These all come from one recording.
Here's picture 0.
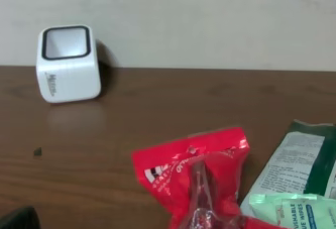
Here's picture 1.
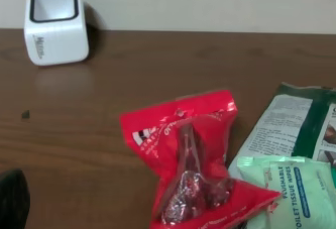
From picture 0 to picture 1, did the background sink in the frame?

No.

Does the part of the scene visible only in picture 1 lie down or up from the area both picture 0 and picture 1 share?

Down.

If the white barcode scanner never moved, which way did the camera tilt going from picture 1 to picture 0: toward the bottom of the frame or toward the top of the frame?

Toward the top of the frame.

